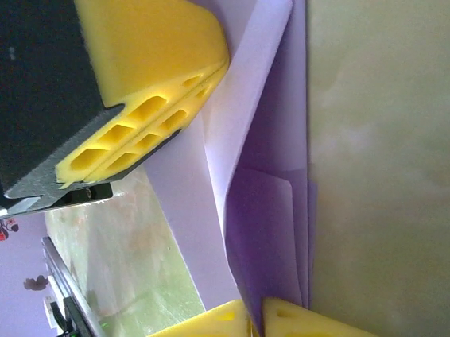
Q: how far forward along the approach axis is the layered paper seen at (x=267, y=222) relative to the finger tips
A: approximately 0.008 m
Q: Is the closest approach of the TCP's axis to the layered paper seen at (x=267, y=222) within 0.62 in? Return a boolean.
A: false
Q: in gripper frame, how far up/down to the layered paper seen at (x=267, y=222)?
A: 0.027 m up
